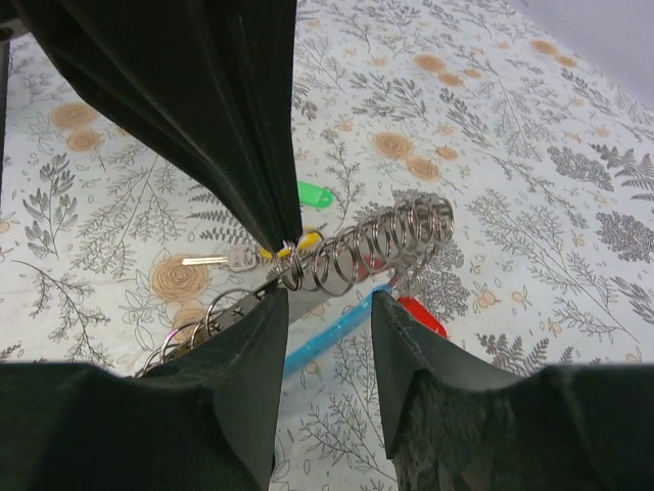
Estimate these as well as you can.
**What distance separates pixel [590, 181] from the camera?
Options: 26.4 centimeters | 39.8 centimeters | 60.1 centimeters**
39.8 centimeters

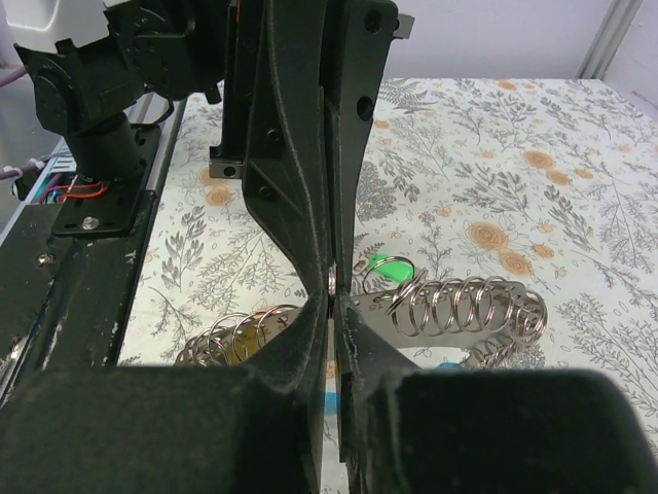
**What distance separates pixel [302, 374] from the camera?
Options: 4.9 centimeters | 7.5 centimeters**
7.5 centimeters

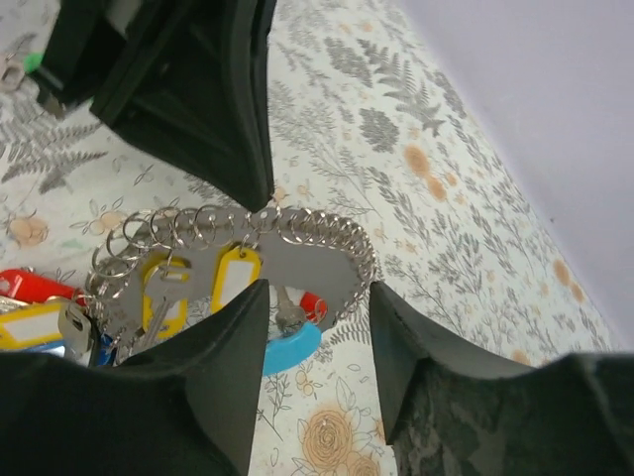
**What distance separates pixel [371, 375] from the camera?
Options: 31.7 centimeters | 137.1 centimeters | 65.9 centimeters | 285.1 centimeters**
31.7 centimeters

